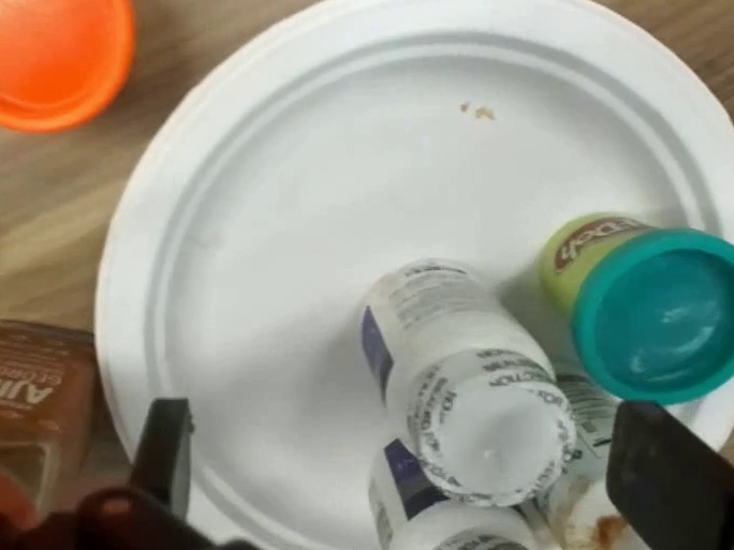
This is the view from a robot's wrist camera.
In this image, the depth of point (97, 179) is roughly 10 inches.
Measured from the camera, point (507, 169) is 11 inches away.
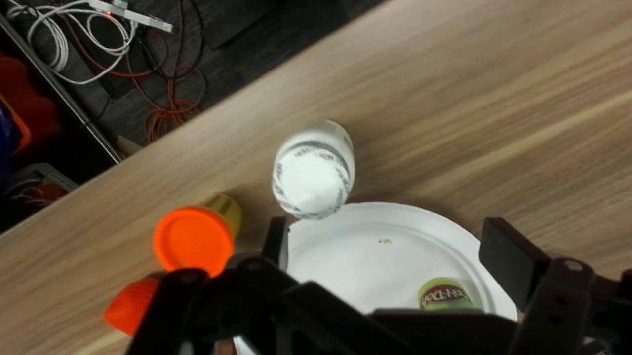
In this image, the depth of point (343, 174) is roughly 7 inches.
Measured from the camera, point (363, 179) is 10 inches away.
